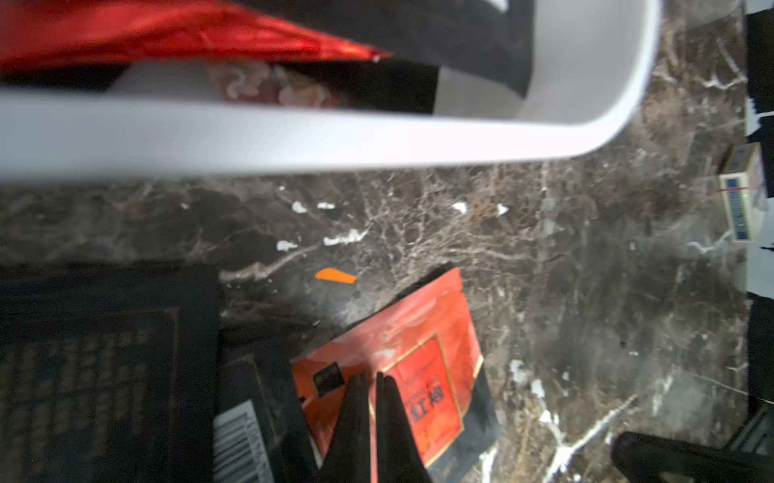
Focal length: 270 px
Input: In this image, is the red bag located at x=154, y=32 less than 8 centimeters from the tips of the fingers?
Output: No
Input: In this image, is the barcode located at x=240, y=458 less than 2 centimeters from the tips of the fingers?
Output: No
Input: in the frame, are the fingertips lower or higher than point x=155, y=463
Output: Higher
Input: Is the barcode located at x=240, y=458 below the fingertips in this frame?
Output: Yes
